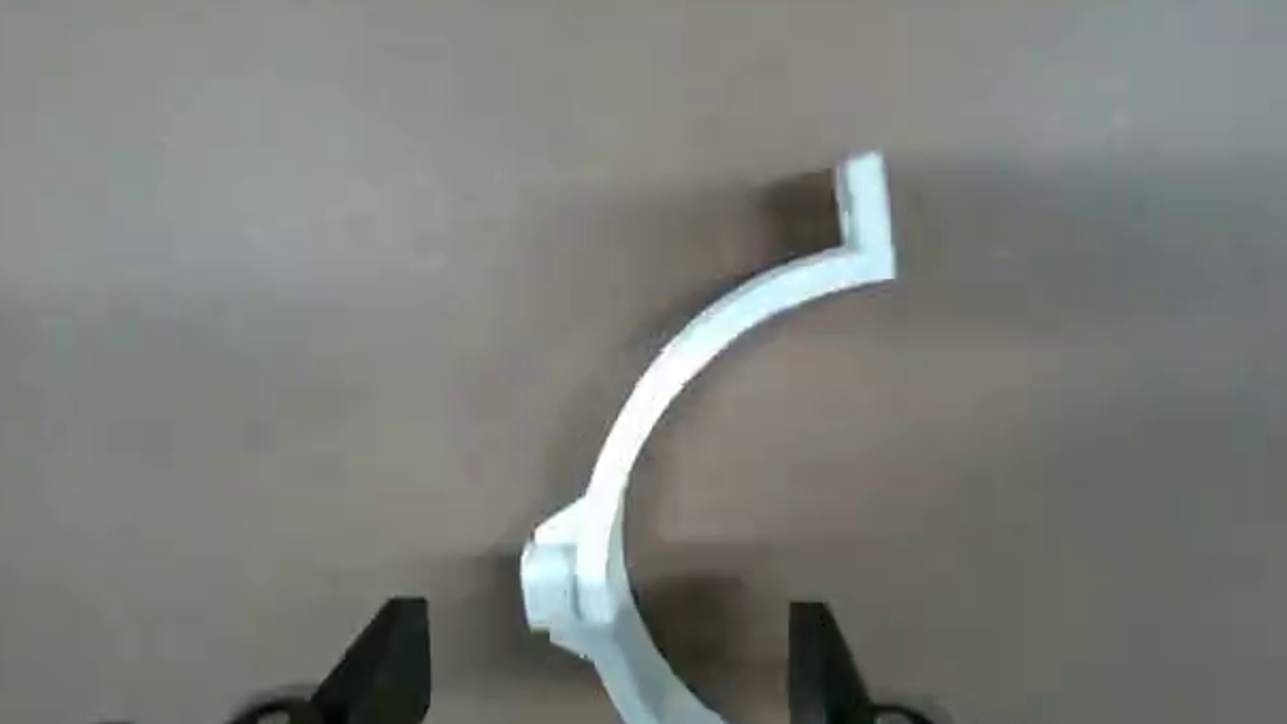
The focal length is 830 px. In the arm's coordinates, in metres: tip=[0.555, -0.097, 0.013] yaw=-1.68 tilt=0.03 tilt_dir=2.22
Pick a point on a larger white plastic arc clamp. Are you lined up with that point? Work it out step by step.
Larger white plastic arc clamp: at (574, 573)
Spot straight below the gripper: (612, 631)
Offset right in the picture ~ -0.007 m
Offset up in the picture ~ 0.010 m
Picture right, in the arm's axes = (cos(yaw), sin(yaw)) = (cos(-1.68), sin(-1.68)) = (-0.109, -0.994)
Picture up, in the arm's axes = (-sin(yaw), cos(yaw)) = (0.994, -0.109)
Move = offset right * picture right + offset up * picture up = -0.007 * (-0.109, -0.994) + 0.010 * (0.994, -0.109) = (0.011, 0.006) m
New position = tip + move = (0.555, -0.097) + (0.011, 0.006) = (0.566, -0.091) m
Distance to move = sqrt(0.011**2 + 0.006**2) = 0.013 m
Lined up (within 0.02 m)? 0.013 < 0.02, so yes
